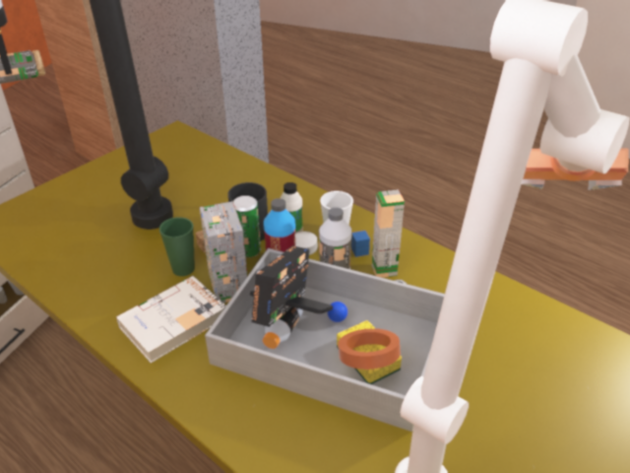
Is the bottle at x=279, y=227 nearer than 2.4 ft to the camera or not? No
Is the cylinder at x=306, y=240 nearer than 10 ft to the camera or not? Yes
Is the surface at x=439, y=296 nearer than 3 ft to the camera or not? No
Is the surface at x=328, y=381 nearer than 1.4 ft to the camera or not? No
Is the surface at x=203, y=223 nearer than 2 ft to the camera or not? No
